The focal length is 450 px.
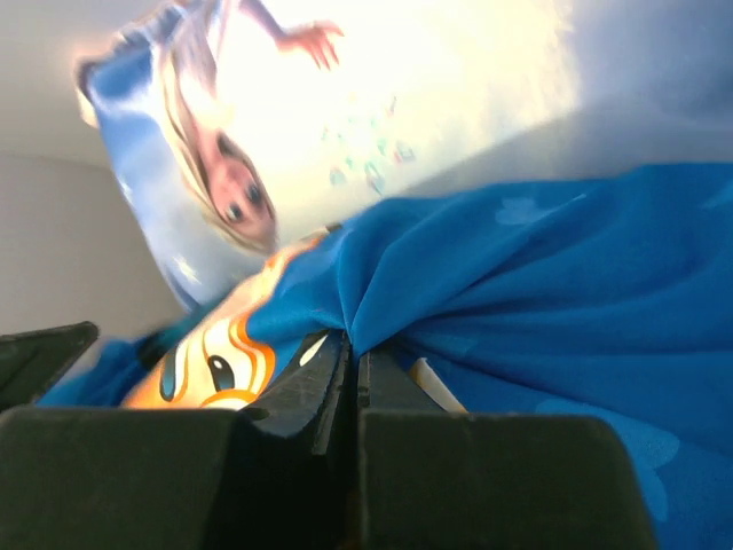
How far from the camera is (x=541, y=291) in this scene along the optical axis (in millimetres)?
158

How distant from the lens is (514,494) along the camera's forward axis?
1.17 inches

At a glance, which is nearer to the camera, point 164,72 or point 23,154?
point 164,72

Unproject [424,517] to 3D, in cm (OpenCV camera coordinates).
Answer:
(0.3, 1.6, 2.9)

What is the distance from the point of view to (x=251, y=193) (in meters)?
0.341

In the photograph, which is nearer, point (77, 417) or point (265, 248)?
point (77, 417)

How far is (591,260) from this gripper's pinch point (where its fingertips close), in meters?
0.089

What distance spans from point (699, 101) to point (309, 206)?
0.233 m

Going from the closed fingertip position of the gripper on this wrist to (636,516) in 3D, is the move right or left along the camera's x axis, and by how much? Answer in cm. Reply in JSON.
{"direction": "right", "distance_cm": 2.3}

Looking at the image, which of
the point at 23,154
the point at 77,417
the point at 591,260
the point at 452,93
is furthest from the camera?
the point at 23,154

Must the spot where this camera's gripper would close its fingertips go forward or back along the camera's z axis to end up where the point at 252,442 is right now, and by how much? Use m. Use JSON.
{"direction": "back", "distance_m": 0.111}

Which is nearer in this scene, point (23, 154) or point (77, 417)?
point (77, 417)

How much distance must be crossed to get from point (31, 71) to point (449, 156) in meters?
0.577

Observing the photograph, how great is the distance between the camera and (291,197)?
1.064 ft

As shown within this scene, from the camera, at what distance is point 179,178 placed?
0.382 m

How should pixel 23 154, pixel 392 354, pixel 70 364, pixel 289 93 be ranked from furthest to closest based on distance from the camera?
1. pixel 23 154
2. pixel 70 364
3. pixel 289 93
4. pixel 392 354

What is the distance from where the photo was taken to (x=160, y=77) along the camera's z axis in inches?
14.55

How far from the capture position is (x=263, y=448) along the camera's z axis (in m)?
0.041

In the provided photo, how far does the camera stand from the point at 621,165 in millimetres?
230

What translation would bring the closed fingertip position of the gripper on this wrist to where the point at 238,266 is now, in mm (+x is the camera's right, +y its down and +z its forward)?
(-119, -24, 259)

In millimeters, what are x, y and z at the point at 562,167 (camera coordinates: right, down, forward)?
(99, -55, 237)

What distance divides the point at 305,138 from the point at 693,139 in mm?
217

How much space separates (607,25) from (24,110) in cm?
75.1

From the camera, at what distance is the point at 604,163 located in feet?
0.756

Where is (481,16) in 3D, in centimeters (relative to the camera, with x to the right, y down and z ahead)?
(5.2, -12.5, 21.8)

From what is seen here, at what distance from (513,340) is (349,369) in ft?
0.245

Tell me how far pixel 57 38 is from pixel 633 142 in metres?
0.586
